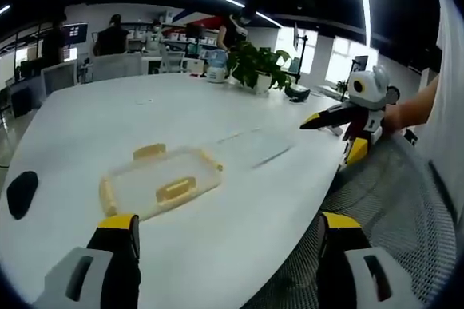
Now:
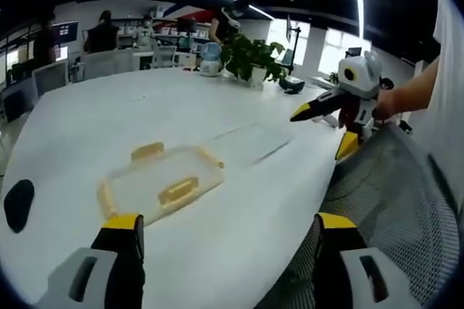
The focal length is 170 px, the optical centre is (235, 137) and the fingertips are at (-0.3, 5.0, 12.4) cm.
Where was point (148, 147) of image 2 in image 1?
[149, 147]
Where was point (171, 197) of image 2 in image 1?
[168, 195]
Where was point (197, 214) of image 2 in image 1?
[194, 214]
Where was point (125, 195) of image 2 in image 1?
[125, 191]
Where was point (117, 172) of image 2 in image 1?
[119, 170]
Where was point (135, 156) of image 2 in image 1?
[137, 155]
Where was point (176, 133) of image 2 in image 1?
[179, 136]
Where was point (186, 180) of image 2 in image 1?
[183, 179]
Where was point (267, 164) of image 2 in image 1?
[268, 169]
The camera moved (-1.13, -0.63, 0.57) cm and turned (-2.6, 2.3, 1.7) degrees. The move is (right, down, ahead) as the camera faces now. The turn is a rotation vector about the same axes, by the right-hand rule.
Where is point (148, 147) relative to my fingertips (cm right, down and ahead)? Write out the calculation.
Same point in image 1: (149, 147)
Lens distortion: small
Without the rotation = (149, 147) rotated by (2.6, -2.3, -1.7) degrees = (141, 142)
Parallax in x = 141 - 148 = -7 px, too small to triangulate
Depth: about 24.0 cm
Right of the camera: about -13.7 cm
Down from the camera: about 1.5 cm
Offset = (right, down, depth) - fingertips = (-13.7, 1.5, 24.0) - (-0.3, 5.0, 12.4) = (-13.4, -3.5, 11.6) cm
Between the fingers? no
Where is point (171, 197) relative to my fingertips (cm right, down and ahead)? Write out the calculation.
Same point in image 1: (168, 195)
Lens distortion: small
Without the rotation = (168, 195) rotated by (2.6, -2.3, -1.7) degrees = (163, 189)
Parallax in x = 163 - 171 = -8 px, too small to triangulate
Depth: about 18.5 cm
Right of the camera: about -7.8 cm
Down from the camera: about 7.2 cm
Offset = (right, down, depth) - fingertips = (-7.8, 7.2, 18.5) - (-0.3, 5.0, 12.4) = (-7.5, 2.2, 6.1) cm
Between the fingers? no
